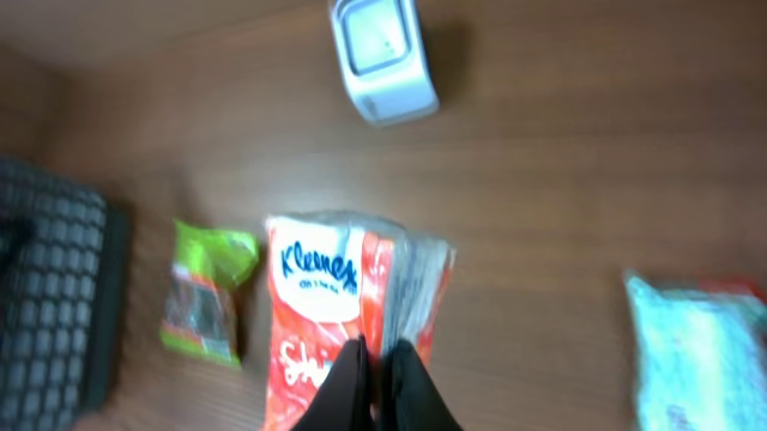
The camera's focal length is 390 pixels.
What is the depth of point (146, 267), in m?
0.580
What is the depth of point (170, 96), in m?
0.653
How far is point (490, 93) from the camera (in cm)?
42.1
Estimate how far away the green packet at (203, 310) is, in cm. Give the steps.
True span ≈ 16.4 cm
Edge pixels: (196, 355), (218, 230)
Span in the image = √((218 − 196)² + (355 − 230)²) = 127 px
Depth = focal length × true span ÷ span in the image = 390 × 16.4 ÷ 127 = 50.4 cm
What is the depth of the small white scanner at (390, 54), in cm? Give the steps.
True span ≈ 9.1 cm
Edge pixels: (341, 67), (423, 47)
Span in the image = √((423 − 341)² + (67 − 47)²) = 84 px
Depth = focal length × true span ÷ span in the image = 390 × 9.1 ÷ 84 = 42.2 cm
